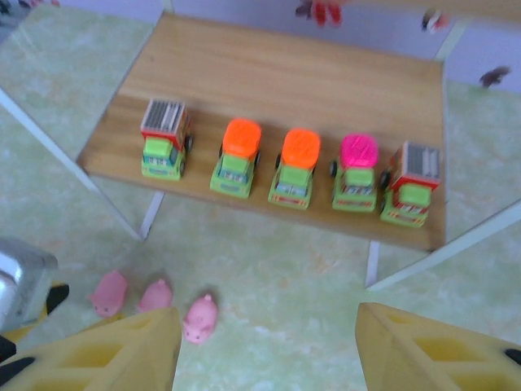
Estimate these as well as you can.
[request] Estimate how far the white shelf leg at column 509, row 216 sits to the left or right of the gripper tips.
[reply] That's 0.124m to the right.
[request] Estimate how far the pink pig toy at column 199, row 321 sits to the left or right of the gripper tips.
[reply] That's 0.067m to the left.
[request] How much up-down offset separates the pink pig toy at column 199, row 321 from the TCP's approach line in the tool frame?
[reply] Offset is 0.184m down.
